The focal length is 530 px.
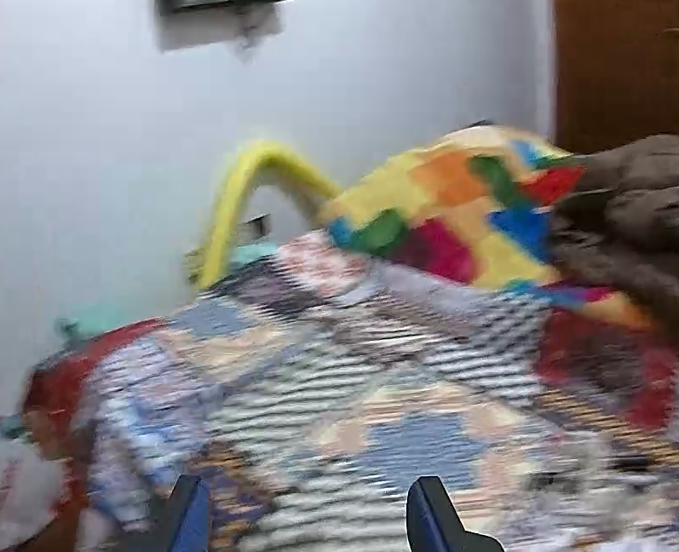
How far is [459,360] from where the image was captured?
0.628 m

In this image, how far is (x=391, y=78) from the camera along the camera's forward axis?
6.194 feet

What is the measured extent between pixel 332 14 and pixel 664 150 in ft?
3.951

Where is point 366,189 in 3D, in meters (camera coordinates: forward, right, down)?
(1.020, 0.054, -0.170)

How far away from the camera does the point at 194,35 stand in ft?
4.250

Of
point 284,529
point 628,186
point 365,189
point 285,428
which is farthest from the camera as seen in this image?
point 365,189

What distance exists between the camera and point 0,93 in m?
0.974

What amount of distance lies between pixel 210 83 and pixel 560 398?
1.229m

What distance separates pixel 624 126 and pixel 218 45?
2.191m

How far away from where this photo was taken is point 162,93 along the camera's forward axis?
1281mm

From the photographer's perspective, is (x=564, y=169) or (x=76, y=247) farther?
(x=76, y=247)

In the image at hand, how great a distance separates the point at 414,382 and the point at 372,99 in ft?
4.805

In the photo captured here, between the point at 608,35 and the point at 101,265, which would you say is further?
the point at 608,35

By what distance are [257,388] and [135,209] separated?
0.897 m

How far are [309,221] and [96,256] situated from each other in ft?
2.474

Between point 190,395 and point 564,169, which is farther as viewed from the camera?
point 564,169

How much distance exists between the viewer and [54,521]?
953 millimetres

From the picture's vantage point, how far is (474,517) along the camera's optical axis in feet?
1.376

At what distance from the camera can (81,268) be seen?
4.073 feet

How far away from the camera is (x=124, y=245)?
1321mm

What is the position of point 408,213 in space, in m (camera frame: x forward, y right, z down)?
(0.929, 0.122, -0.113)

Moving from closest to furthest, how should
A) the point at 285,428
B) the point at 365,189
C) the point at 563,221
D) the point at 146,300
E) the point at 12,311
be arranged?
1. the point at 285,428
2. the point at 563,221
3. the point at 365,189
4. the point at 12,311
5. the point at 146,300

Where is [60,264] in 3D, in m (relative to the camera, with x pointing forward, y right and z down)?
(1.200, -0.699, -0.049)
